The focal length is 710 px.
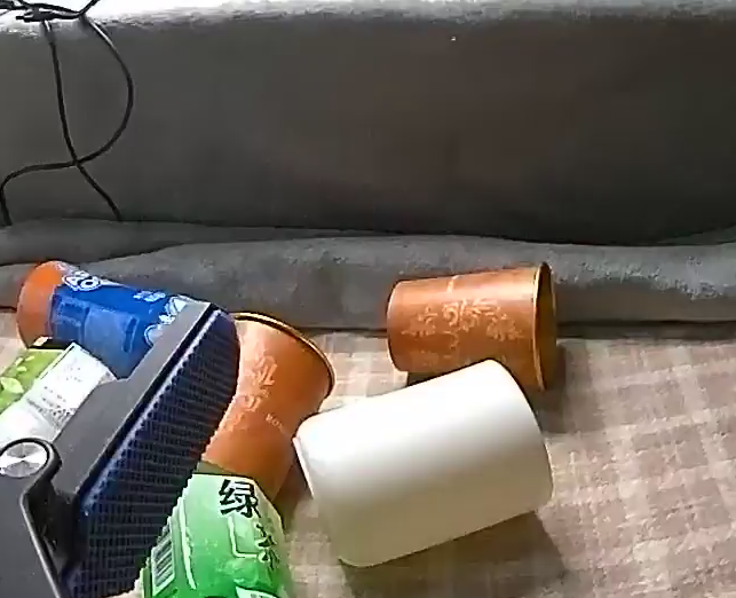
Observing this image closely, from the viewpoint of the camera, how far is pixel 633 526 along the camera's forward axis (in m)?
0.308

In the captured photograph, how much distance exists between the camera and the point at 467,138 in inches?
16.39

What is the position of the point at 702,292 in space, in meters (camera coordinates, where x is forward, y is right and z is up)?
(0.389, 0.197, -0.003)

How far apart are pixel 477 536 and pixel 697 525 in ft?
0.337

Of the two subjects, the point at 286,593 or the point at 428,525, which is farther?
the point at 428,525

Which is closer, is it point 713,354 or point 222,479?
point 222,479

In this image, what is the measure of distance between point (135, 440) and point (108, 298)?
315 mm

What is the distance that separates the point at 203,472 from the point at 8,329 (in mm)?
251

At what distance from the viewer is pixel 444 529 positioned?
0.287 m

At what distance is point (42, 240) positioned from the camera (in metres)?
0.474

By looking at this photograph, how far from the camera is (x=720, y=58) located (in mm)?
369

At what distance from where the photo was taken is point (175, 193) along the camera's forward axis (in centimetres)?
46.0

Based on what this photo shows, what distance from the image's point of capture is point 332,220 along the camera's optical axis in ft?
1.507

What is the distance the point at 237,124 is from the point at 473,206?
158 mm

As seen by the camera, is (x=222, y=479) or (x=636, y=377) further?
(x=636, y=377)

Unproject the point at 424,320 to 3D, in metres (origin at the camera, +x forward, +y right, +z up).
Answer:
(0.377, 0.029, -0.011)

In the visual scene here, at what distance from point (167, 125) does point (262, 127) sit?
0.065 meters

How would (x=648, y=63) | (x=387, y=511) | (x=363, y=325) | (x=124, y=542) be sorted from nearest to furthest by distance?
(x=124, y=542) < (x=387, y=511) < (x=648, y=63) < (x=363, y=325)

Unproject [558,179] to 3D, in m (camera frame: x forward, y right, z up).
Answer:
(0.427, 0.119, 0.074)

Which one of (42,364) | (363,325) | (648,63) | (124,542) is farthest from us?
(363,325)

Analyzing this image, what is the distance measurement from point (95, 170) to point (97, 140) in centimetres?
2.4

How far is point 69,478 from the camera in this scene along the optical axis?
0.082 metres

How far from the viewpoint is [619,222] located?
0.441 m
